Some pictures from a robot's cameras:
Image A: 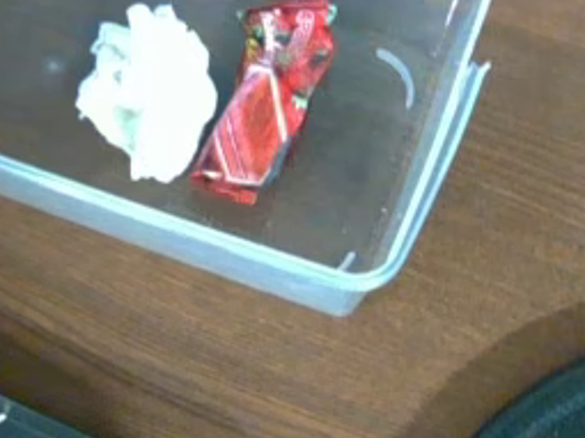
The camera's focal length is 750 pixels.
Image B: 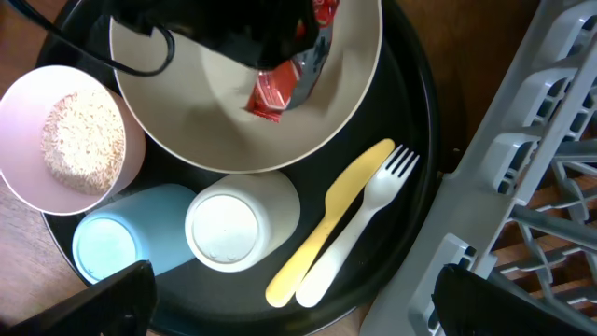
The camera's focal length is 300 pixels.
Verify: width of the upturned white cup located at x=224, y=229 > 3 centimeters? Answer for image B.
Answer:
yes
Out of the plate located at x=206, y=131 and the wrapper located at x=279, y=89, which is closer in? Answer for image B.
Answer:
The wrapper is the nearer one.
